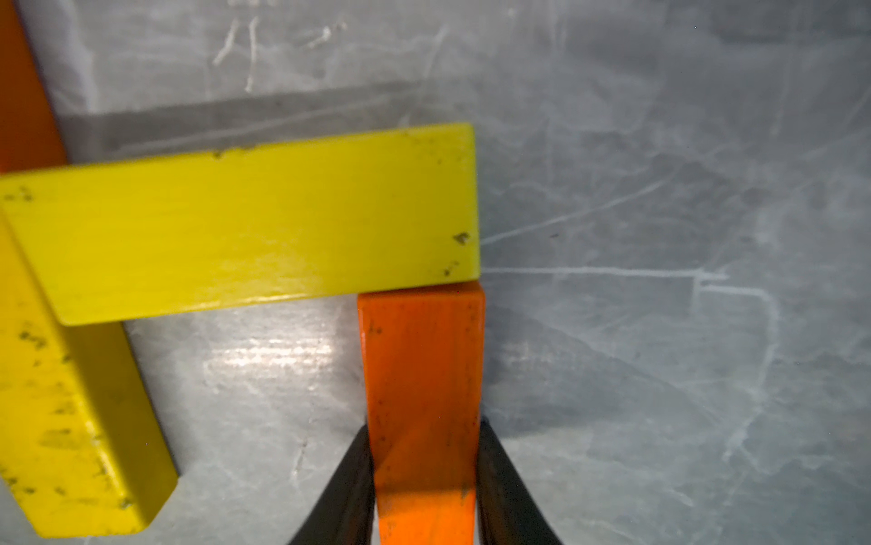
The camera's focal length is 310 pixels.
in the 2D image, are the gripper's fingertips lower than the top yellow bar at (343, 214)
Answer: Yep
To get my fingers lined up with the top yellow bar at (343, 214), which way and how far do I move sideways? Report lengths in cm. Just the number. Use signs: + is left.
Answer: +1.7
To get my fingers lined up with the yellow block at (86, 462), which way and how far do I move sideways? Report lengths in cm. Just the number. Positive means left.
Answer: +8.7
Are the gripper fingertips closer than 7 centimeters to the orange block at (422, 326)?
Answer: Yep
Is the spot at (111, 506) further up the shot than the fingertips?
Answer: Nope
